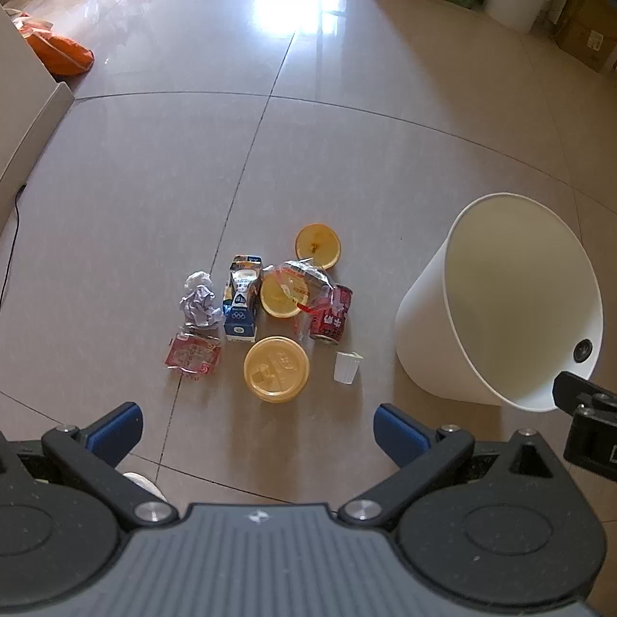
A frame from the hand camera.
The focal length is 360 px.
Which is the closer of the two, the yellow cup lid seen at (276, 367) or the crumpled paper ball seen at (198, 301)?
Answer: The yellow cup lid is closest.
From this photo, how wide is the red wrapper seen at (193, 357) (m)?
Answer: Something like 0.082 metres.
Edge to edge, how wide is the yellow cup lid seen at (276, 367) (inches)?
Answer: Something like 3.2 inches.
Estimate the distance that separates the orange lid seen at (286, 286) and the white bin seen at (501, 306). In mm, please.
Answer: roughly 355 millimetres
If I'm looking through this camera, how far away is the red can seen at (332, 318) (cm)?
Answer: Estimated at 51.9 centimetres.
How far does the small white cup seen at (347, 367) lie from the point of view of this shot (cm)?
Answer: Around 53.3 centimetres.
